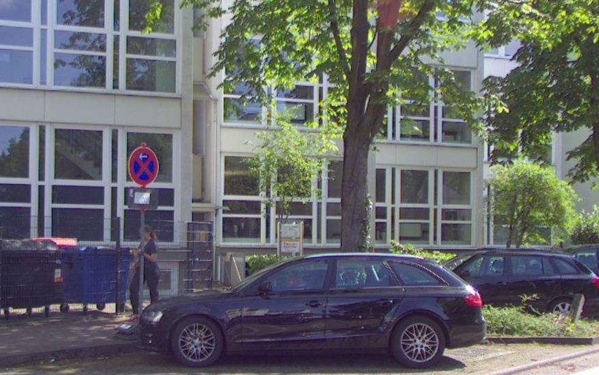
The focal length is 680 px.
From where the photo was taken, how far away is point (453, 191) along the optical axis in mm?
29177

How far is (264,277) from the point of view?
349 inches

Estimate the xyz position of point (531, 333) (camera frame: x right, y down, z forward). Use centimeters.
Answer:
(359, 223, 1150)

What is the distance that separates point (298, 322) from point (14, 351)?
3849 mm

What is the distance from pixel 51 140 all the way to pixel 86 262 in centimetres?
674

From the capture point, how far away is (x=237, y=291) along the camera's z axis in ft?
28.9

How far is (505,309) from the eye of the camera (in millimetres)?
12164

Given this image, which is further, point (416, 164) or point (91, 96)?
point (416, 164)

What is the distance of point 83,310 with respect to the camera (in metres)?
13.0

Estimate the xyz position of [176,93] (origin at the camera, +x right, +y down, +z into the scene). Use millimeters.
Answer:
(-3147, -2314, 17402)

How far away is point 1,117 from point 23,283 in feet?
18.1

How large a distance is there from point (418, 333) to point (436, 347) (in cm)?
27

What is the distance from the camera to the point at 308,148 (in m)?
20.7

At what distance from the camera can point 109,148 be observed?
19.7 m

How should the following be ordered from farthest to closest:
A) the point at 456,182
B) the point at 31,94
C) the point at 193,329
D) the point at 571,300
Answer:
the point at 456,182, the point at 31,94, the point at 571,300, the point at 193,329

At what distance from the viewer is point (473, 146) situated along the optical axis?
27.4 metres

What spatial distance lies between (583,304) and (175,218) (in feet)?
29.9

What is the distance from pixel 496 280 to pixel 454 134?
1486 centimetres

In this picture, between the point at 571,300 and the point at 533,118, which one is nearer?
the point at 571,300

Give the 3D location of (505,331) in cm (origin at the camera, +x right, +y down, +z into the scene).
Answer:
(321, 223, 1155)

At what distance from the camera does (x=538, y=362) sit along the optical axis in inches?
372

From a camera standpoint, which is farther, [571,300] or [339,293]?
[571,300]

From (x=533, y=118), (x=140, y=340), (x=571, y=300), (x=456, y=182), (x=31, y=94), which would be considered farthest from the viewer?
(x=456, y=182)
